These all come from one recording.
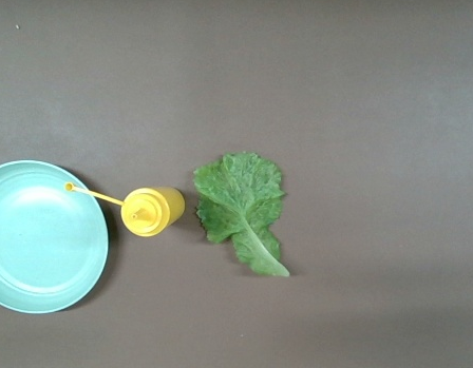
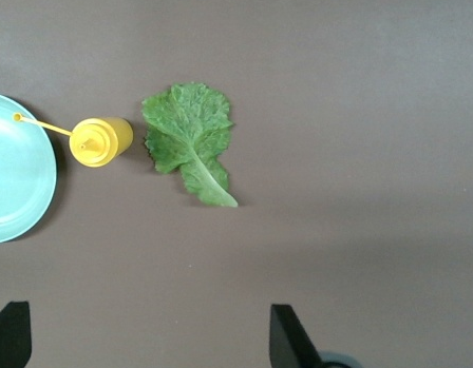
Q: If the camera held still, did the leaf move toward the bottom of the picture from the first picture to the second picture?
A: no
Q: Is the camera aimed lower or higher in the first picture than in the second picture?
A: higher
